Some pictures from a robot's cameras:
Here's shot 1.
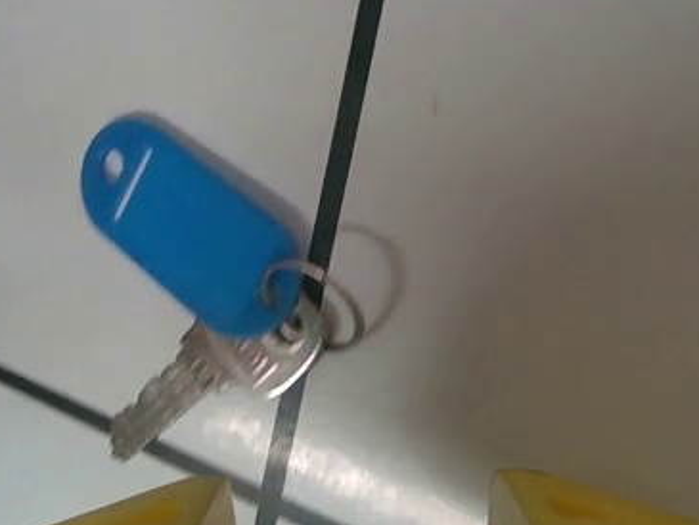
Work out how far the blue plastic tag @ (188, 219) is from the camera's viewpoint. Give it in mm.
Depth: 127 mm.
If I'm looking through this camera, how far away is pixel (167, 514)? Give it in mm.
The camera is 80 mm from pixel (167, 514).
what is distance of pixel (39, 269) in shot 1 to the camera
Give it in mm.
Somewhere near 146 mm.
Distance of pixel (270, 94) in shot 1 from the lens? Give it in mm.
The camera is 120 mm from pixel (270, 94) in shot 1.
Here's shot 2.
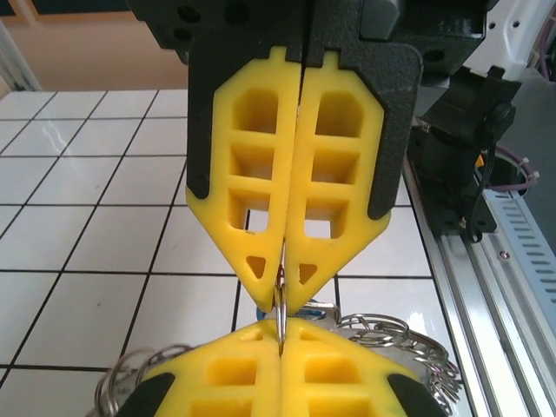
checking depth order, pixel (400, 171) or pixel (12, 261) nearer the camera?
Pixel (400, 171), it seems.
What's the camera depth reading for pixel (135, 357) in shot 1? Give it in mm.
Approximately 138 mm.
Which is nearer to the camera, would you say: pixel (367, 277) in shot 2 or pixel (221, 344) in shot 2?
That would be pixel (221, 344) in shot 2.
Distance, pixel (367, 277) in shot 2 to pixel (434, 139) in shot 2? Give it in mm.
I get 179 mm.
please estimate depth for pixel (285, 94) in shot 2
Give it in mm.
81 mm, roughly.
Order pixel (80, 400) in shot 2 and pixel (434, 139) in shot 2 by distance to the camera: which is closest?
Pixel (80, 400) in shot 2 is nearer the lens.
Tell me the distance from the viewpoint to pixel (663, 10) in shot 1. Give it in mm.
Roughly 95 mm.
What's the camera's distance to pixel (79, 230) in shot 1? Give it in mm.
Its depth is about 140 mm.
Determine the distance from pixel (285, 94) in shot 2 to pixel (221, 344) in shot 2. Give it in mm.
Just about 59 mm.
